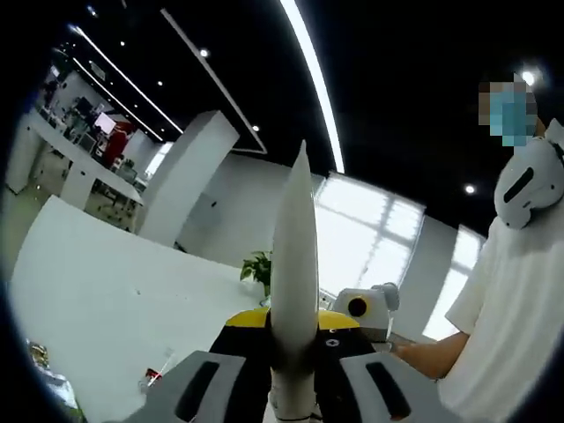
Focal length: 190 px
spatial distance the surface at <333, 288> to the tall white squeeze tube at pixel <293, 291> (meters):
2.59
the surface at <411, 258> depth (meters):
2.26
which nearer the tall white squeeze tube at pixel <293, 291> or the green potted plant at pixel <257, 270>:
tall white squeeze tube
